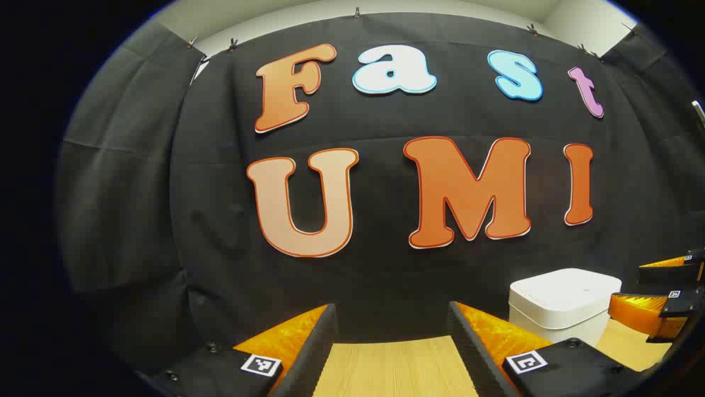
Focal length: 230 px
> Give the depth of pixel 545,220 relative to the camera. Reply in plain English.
Depth: 35.5cm.
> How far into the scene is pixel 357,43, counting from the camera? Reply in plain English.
I'd estimate 40.9cm.
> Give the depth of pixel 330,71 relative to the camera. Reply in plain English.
It's 41.4cm away.
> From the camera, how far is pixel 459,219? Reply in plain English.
Maybe 38.5cm.
